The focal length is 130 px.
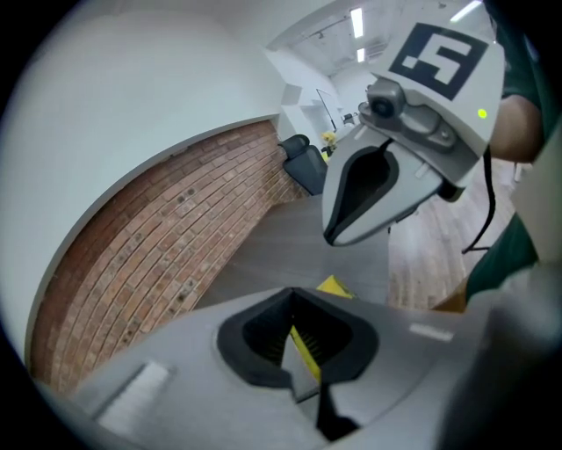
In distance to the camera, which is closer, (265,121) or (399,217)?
(399,217)

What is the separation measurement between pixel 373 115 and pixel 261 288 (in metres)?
0.55

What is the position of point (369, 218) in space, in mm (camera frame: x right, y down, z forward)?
(64, -4, 92)

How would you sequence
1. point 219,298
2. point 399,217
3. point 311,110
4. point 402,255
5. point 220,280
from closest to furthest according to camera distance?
point 399,217 < point 219,298 < point 220,280 < point 402,255 < point 311,110

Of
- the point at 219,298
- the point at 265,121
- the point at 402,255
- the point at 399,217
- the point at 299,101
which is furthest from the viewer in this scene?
the point at 299,101

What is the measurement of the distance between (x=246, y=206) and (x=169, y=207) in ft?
1.60

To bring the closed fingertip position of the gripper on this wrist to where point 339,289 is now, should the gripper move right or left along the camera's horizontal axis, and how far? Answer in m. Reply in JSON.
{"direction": "right", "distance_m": 0.140}

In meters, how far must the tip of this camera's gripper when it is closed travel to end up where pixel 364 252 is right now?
0.36

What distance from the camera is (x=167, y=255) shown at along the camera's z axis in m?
0.53

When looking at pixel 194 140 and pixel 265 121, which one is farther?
pixel 265 121

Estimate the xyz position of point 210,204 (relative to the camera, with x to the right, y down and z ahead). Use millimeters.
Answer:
(-452, -112, 732)

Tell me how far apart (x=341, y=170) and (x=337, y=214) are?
0.04 m

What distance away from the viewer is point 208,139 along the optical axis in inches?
28.17

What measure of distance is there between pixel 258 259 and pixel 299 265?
0.24m

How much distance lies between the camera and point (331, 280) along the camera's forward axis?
1.100 ft

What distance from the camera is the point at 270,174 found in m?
1.12

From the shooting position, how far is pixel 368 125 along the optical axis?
0.288 feet

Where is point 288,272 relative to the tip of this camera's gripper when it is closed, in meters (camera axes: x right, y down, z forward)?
(0.003, 0.134, 0.369)

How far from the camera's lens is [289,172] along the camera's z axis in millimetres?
968

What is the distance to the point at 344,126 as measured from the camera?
121.6 centimetres

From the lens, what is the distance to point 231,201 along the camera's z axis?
2.744 ft

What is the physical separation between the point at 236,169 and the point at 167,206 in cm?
51.6

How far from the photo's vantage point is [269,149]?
3.701 feet

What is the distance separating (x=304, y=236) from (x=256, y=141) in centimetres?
94.5

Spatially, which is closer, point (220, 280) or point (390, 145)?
point (390, 145)

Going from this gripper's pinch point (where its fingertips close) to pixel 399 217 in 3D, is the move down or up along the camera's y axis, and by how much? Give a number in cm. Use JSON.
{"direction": "up", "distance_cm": 5.7}

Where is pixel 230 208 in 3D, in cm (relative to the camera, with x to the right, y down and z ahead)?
(-36.0, -9.4, 83.0)
